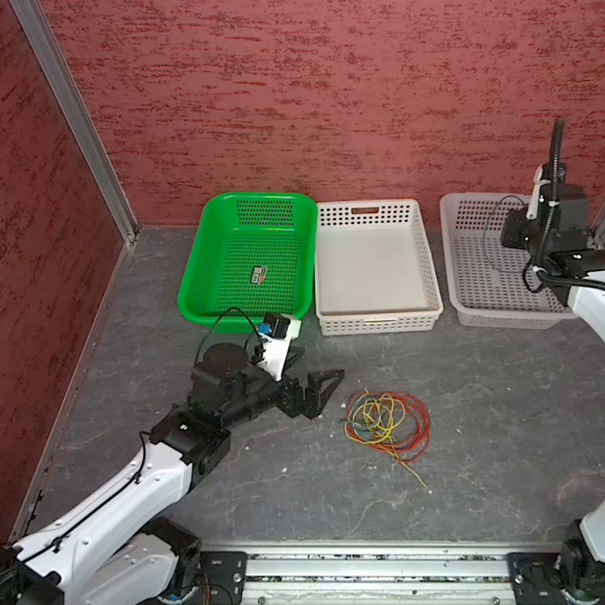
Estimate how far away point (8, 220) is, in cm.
82.5
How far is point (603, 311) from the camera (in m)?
0.588
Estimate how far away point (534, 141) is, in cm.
108.7
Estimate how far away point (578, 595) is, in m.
0.710
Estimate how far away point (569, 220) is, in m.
0.677
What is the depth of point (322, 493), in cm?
83.9
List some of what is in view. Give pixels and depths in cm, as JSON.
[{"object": "aluminium base rail", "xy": [280, 580], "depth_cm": 76.3}]
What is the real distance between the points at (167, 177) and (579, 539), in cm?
106.9
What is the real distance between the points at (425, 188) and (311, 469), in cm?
68.6
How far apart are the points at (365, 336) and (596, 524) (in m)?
0.527
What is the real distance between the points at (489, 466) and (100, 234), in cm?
97.4
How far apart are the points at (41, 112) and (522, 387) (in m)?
1.069
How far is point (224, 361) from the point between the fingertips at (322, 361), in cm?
20.8
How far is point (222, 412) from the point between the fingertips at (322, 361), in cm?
21.4
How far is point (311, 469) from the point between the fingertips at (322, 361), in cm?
21.5
